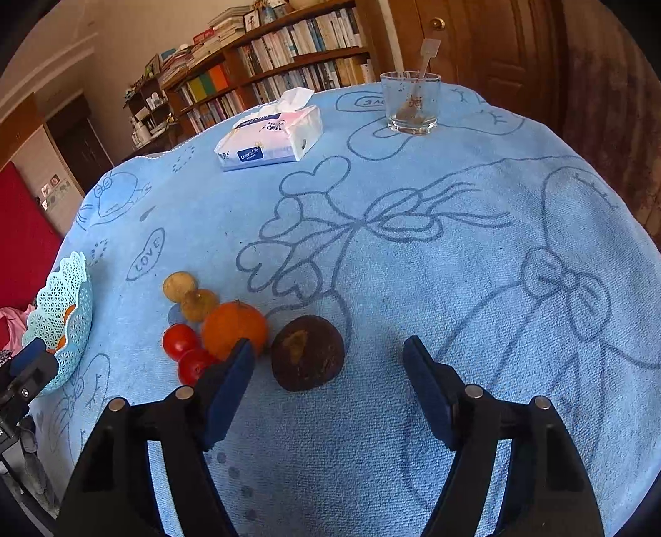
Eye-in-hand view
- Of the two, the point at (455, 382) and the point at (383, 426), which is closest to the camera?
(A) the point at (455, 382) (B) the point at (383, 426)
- A
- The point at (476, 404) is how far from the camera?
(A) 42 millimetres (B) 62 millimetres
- B
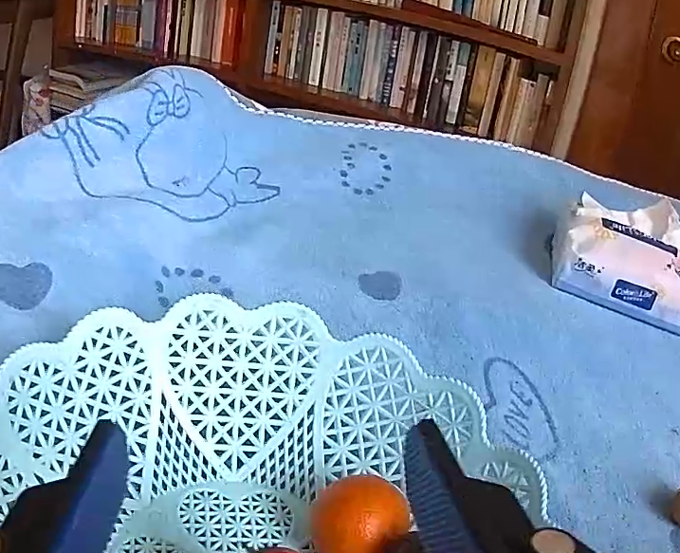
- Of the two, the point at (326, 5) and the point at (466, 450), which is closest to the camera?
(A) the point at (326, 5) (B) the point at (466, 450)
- B
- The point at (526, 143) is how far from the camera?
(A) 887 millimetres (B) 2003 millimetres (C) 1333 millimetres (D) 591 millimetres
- C
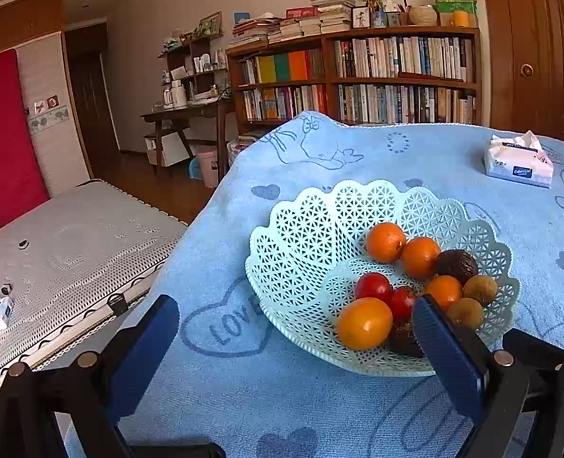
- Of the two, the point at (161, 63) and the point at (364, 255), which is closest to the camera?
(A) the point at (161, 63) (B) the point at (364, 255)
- B
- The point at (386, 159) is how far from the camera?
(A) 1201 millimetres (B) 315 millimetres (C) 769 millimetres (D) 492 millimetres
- D
